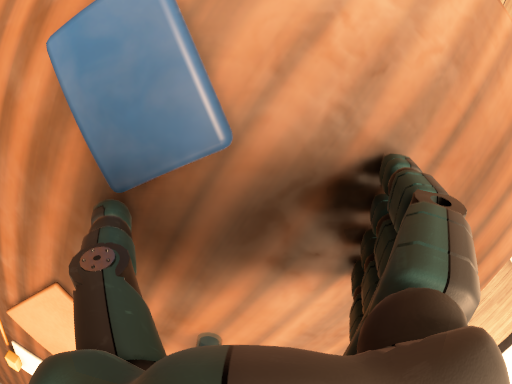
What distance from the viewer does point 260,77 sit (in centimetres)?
14.3

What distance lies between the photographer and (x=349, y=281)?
21.0 cm

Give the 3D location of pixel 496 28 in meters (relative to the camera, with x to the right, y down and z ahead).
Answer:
(0.186, -0.127, 0.116)

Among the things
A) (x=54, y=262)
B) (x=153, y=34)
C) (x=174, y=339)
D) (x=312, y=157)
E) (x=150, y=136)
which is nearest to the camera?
(x=153, y=34)

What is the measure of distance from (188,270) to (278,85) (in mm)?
153

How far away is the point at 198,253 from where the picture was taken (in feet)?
0.638

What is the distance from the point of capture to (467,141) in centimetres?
15.7

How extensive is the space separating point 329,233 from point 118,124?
15.9 centimetres

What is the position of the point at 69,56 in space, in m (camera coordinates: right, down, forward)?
(-0.111, -0.081, 0.116)

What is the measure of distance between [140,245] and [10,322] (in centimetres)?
37.7

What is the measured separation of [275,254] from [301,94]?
4.54 inches

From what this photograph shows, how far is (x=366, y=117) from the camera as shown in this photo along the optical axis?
0.152 metres

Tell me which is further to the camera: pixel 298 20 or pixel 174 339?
pixel 174 339

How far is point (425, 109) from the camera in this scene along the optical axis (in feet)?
0.488

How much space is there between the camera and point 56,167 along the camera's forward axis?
0.533 feet

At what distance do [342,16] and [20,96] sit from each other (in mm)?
232

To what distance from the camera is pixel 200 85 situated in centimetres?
13.0

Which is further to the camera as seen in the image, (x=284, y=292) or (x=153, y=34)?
(x=284, y=292)

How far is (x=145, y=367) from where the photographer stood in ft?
0.214

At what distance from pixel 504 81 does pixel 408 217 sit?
18.8 centimetres

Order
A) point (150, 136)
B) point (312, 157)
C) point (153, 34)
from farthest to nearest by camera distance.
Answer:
1. point (312, 157)
2. point (150, 136)
3. point (153, 34)

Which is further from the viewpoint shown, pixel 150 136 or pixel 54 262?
pixel 54 262

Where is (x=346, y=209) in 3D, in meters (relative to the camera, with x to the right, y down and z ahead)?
(0.064, 0.012, 0.180)
